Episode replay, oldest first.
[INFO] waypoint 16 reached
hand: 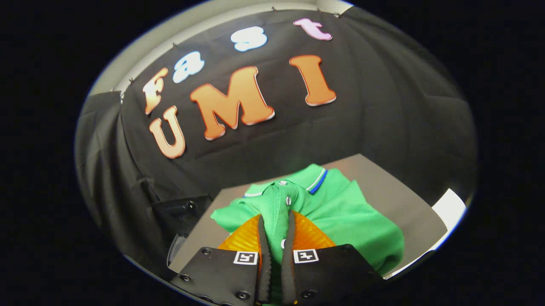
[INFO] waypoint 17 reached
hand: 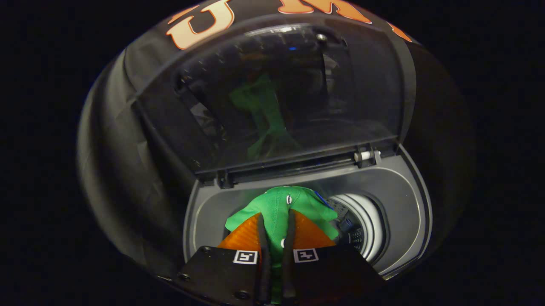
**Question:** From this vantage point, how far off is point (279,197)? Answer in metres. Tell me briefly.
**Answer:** Around 0.14 m.

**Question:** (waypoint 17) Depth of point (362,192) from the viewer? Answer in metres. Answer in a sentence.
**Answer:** The camera is 0.18 m from point (362,192).

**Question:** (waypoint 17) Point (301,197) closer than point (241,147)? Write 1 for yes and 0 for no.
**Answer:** 1

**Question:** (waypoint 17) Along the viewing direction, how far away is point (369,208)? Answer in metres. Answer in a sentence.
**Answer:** The depth is 0.17 m.

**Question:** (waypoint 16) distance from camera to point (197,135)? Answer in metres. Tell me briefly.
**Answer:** 0.69 m.

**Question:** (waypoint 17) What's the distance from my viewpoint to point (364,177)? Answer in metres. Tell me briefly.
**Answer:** Around 0.16 m.

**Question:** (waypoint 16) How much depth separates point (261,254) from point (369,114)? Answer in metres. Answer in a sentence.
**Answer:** Point (369,114) is 0.57 m farther back.

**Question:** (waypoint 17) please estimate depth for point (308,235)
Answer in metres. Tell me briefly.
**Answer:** Looks like 0.09 m.

